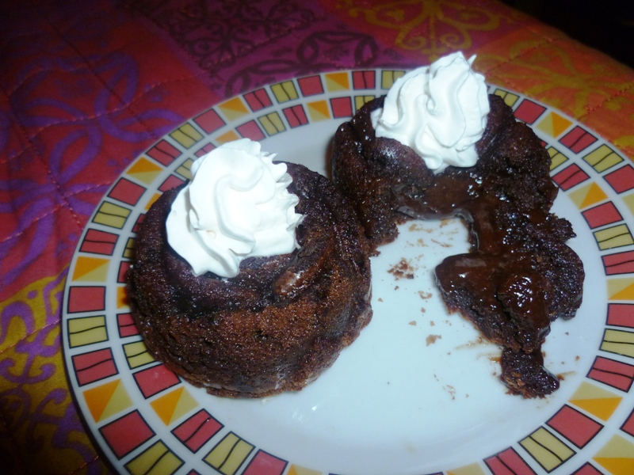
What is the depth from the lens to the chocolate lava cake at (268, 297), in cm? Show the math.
Edges: (127, 279), (371, 279)
True span across the view ≈ 8.3 cm
Apparent span = 371 - 127 = 244 px
Focal length ≈ 510 px
Distance from the camera = focal length · true span / apparent span = 510 · 8.3 / 244 = 17.3 cm
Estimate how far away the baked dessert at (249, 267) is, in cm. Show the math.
Edges: (249, 139), (249, 397)
True span across the view ≈ 8.8 cm
Apparent span = 397 - 139 = 258 px
Distance from the camera = focal length · true span / apparent span = 510 · 8.8 / 258 = 17.4 cm
